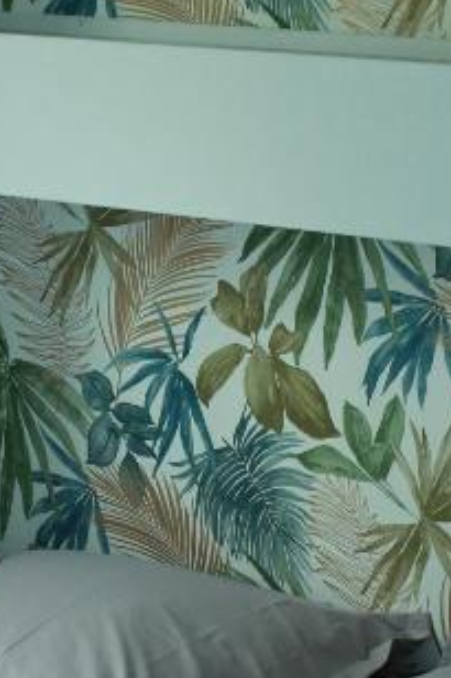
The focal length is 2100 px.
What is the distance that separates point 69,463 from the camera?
331 cm

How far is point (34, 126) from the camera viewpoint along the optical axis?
300cm

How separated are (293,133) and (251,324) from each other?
0.41 meters

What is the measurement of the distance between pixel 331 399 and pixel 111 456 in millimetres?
420

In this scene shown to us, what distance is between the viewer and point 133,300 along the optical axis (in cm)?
320

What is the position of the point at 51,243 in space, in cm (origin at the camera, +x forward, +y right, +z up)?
(327, -27, 15)

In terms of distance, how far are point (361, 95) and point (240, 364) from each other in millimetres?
554

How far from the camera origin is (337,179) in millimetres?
2729

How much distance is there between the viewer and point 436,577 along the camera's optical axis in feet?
9.70

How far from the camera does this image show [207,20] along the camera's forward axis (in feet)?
10.0

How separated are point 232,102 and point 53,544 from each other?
2.91 feet

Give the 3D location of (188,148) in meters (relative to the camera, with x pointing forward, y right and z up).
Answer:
(2.86, -0.05, 0.26)

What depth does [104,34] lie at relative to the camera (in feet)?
10.4

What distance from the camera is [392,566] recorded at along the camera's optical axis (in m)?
2.99

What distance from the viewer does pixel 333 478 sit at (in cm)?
303

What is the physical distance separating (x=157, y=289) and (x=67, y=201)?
0.23 metres

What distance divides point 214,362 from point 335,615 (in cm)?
44

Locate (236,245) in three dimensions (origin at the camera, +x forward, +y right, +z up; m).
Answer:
(3.08, 0.02, 0.14)
